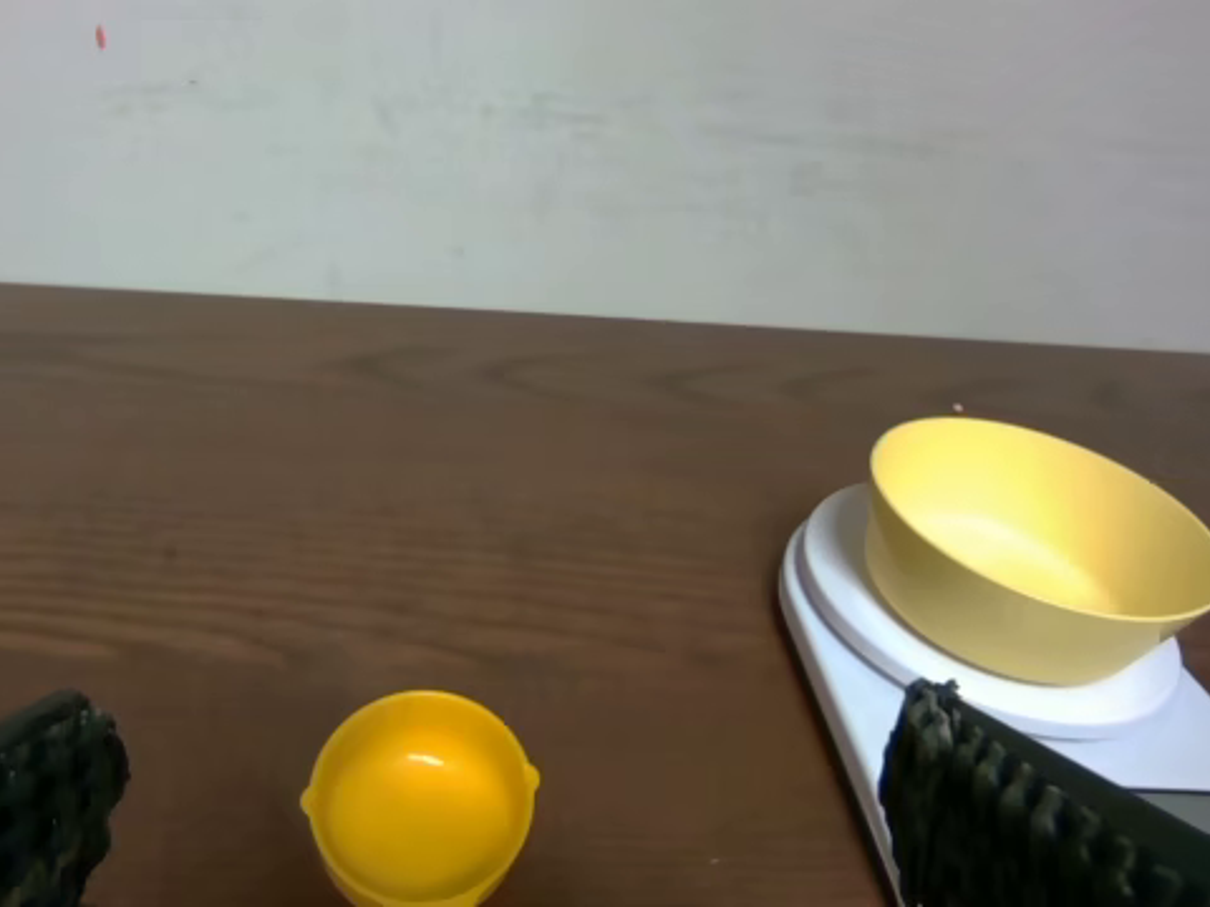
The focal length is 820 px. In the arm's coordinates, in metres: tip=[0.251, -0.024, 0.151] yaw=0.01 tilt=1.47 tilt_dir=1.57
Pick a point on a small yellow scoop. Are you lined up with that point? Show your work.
Small yellow scoop: pixel (422, 799)
Going straight down, the gripper lands: below the picture
Gap right in the picture ≈ -0.014 m
Gap up in the picture ≈ 0.101 m
Picture right, in the arm's axes = (cos(yaw), sin(yaw)) = (cos(0.01), sin(0.01)) = (1.000, 0.010)
Picture up, in the arm's axes = (-sin(yaw), cos(yaw)) = (-0.010, 1.000)
Move = gap right × picture right + gap up × picture up = -0.014 × (1.000, 0.010) + 0.101 × (-0.010, 1.000) = (-0.015, 0.101) m
Target = tip + move = (0.251, -0.024) + (-0.015, 0.101) = (0.236, 0.077) m
Length of the move = √((-0.015)² + 0.101²) = 0.102 m
Lined up (within 0.02 m)? 0.102 ≥ 0.02, so no
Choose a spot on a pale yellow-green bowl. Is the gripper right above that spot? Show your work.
Pale yellow-green bowl: pixel (1039, 547)
Going straight down, the gripper lands: below the picture
Gap right in the picture ≈ 0.232 m
Gap up in the picture ≈ 0.206 m
Picture right, in the arm's axes = (cos(yaw), sin(yaw)) = (cos(0.01), sin(0.01)) = (1.000, 0.010)
Picture up, in the arm's axes = (-sin(yaw), cos(yaw)) = (-0.010, 1.000)
Move = gap right × picture right + gap up × picture up = 0.232 × (1.000, 0.010) + 0.206 × (-0.010, 1.000) = (0.230, 0.208) m
Target = tip + move = (0.251, -0.024) + (0.230, 0.208) = (0.481, 0.184) m
Length of the move = √(0.230² + 0.208²) = 0.310 m
Lined up (within 0.02 m)? 0.310 ≥ 0.02, so no
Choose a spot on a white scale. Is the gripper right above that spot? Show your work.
White scale: pixel (845, 605)
Going straight down, the gripper lands: below the picture
Gap right in the picture ≈ 0.142 m
Gap up in the picture ≈ 0.175 m
Picture right, in the arm's axes = (cos(yaw), sin(yaw)) = (cos(0.01), sin(0.01)) = (1.000, 0.010)
Picture up, in the arm's axes = (-sin(yaw), cos(yaw)) = (-0.010, 1.000)
Move = gap right × picture right + gap up × picture up = 0.142 × (1.000, 0.010) + 0.175 × (-0.010, 1.000) = (0.140, 0.176) m
Target = tip + move = (0.251, -0.024) + (0.140, 0.176) = (0.391, 0.152) m
Length of the move = √(0.140² + 0.176²) = 0.225 m
Lined up (within 0.02 m)? 0.225 ≥ 0.02, so no
